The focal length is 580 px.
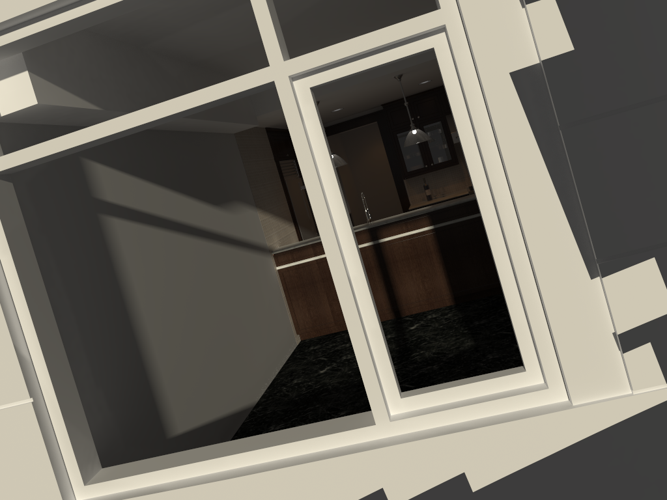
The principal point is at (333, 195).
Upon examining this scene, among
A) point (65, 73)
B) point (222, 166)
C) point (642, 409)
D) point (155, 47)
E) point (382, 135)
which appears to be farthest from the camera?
point (382, 135)

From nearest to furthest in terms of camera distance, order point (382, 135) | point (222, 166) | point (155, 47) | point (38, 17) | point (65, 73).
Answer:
point (38, 17), point (65, 73), point (155, 47), point (222, 166), point (382, 135)

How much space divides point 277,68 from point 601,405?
6.16ft

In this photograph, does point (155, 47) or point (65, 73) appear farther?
point (155, 47)

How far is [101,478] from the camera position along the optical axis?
2.77m

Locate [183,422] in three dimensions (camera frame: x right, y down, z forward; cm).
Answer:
(-101, 153, 387)

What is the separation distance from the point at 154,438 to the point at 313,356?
2.56 meters

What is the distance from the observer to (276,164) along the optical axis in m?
7.65

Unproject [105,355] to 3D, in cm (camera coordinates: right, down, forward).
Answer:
(-131, 92, 330)

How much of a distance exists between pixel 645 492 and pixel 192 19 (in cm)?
356

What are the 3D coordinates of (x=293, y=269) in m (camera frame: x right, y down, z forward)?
(-0.45, 0.83, 6.51)

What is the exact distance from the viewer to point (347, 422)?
258 centimetres

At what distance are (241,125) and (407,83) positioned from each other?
2478 mm

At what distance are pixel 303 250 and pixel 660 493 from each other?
4.57 metres

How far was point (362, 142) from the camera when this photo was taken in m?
13.1

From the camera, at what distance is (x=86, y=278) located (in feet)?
10.9

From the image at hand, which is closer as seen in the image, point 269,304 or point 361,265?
point 361,265

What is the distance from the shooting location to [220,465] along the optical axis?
2.61 metres

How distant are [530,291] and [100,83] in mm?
2698

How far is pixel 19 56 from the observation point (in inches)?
112

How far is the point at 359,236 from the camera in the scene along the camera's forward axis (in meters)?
6.35

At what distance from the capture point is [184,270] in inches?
176
